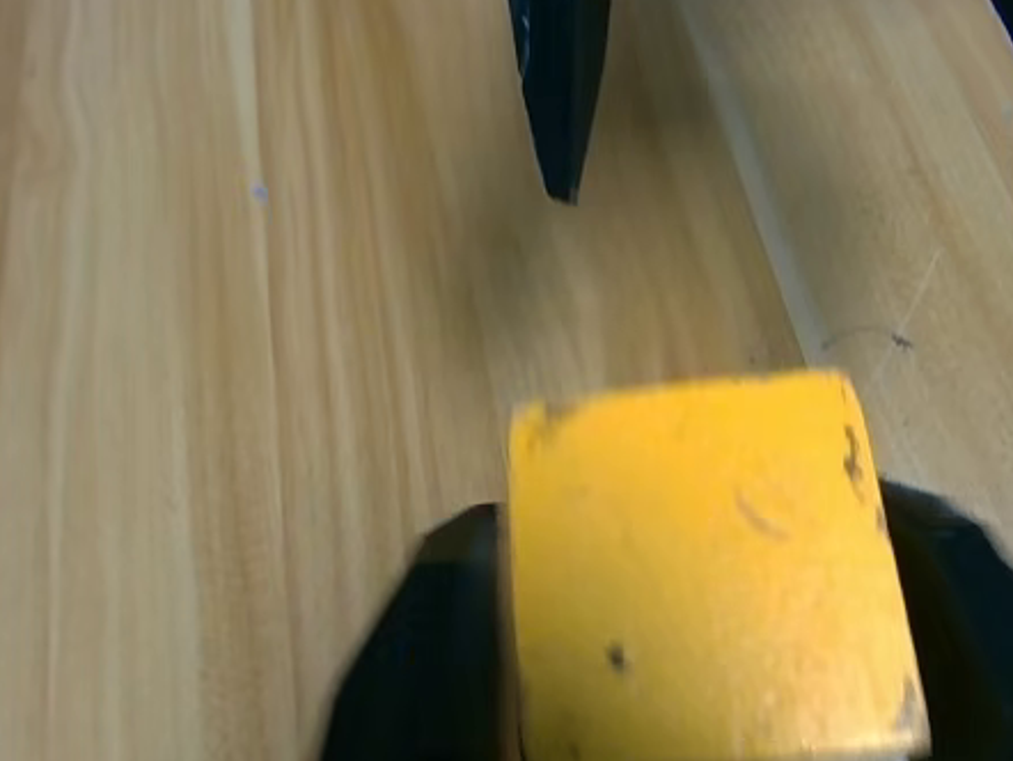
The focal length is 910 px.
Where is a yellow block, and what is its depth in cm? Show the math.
Location: (709, 571)
Edge pixels: (511, 608), (894, 566)
Size in the image = sqrt((894 - 511)^2 + (608 - 566)^2) = 385 px
Real size: about 4.1 cm
Depth = focal length * real size / size in the image = 910 * 4.1 / 385 = 9.7 cm
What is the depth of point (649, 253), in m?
0.26
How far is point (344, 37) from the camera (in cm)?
29.3
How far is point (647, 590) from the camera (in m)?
0.10
